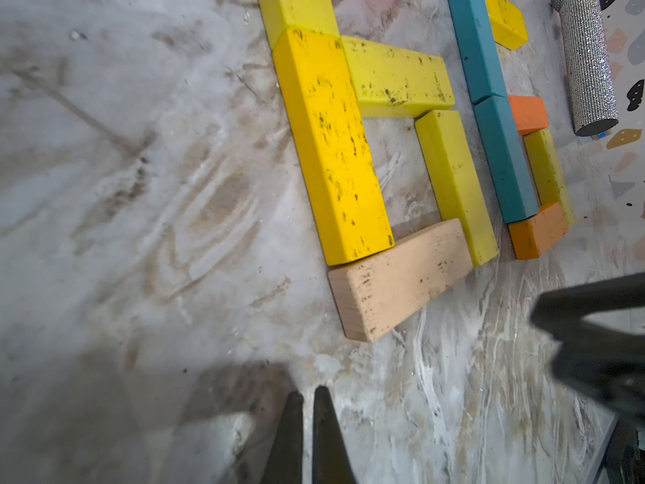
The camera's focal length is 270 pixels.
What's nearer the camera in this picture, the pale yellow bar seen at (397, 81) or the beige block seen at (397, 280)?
Closer: the beige block

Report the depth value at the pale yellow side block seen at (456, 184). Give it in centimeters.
The camera is 17 centimeters from the pale yellow side block seen at (456, 184).

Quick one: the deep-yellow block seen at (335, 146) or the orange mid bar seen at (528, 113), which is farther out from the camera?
My answer is the orange mid bar.

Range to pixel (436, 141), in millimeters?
Somewhere near 168 millimeters.

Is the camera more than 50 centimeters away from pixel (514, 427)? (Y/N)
N.

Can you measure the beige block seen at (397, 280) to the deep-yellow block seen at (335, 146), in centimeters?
They're about 6 centimeters apart.

